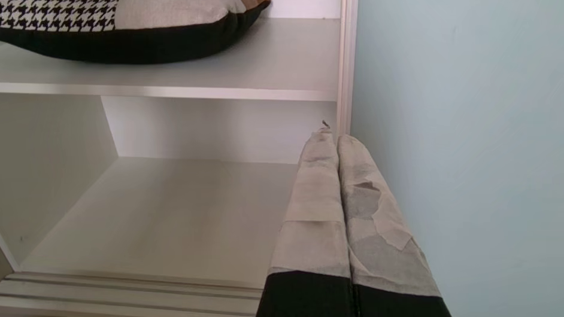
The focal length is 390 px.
Operator: Camera distance of the cushion at (112, 15)?
a) 83 millimetres b) 162 millimetres c) 317 millimetres d) 619 millimetres
Robot: d
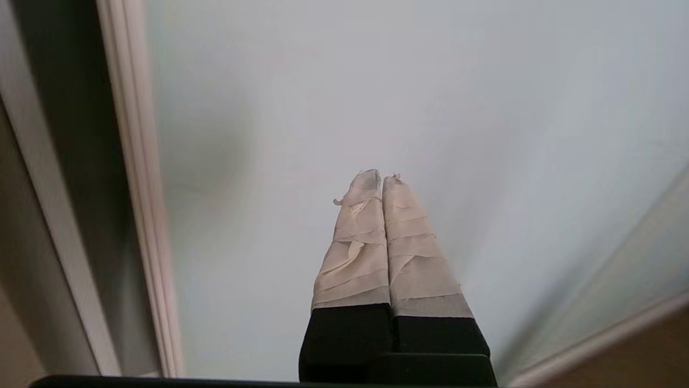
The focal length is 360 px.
Operator: Camera distance of the spot at (623, 135)?
a) 463 millimetres b) 270 millimetres
Robot: a
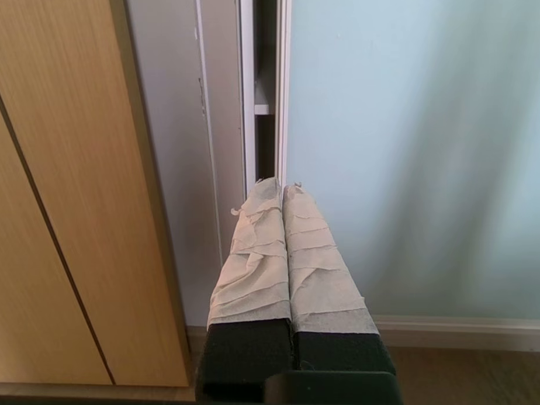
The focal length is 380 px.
Operator: Camera distance of the white shelf at (262, 109)?
a) 582 millimetres b) 392 millimetres c) 863 millimetres d) 1280 millimetres
Robot: a
